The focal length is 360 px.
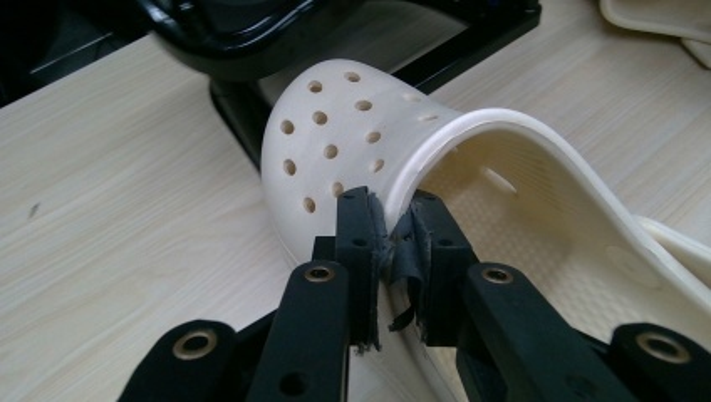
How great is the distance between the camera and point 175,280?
0.226 metres

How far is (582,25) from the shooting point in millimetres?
293

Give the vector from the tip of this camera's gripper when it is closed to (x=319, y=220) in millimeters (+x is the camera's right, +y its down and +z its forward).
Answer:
(-24, 1, 30)

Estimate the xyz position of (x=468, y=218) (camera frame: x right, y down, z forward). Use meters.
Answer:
(0.059, 0.009, 0.186)

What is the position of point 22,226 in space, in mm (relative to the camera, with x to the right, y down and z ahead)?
(-261, 21, 283)

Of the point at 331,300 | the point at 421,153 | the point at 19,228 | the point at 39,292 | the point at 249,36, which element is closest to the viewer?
the point at 331,300

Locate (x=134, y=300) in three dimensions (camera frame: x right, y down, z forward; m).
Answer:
(-0.135, 0.062, 0.223)

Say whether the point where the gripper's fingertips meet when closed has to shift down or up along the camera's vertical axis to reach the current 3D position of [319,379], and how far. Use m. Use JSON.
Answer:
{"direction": "down", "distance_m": 0.018}

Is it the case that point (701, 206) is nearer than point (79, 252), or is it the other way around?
point (701, 206)

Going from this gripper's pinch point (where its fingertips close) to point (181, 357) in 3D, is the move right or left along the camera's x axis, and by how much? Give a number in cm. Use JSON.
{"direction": "left", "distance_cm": 3.7}

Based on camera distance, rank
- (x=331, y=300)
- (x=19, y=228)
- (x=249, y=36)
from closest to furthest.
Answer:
(x=331, y=300) < (x=249, y=36) < (x=19, y=228)

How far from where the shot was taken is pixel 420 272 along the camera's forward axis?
0.082m

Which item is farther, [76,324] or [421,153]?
[76,324]

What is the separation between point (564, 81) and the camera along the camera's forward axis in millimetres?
261

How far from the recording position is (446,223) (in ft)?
0.288

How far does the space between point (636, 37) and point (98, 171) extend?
445 millimetres

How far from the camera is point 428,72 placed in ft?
0.909

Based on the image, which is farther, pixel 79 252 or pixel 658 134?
pixel 79 252

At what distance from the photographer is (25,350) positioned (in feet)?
0.713

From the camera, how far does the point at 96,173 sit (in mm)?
306

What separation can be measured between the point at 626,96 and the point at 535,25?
0.102 m

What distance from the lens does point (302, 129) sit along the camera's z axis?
6.69 inches

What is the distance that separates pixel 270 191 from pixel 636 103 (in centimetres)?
24.2

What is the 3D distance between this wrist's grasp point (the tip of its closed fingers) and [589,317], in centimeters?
10.5

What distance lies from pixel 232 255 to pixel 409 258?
170mm

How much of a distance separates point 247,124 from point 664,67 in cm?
28.6

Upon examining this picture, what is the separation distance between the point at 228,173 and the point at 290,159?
4.92 inches
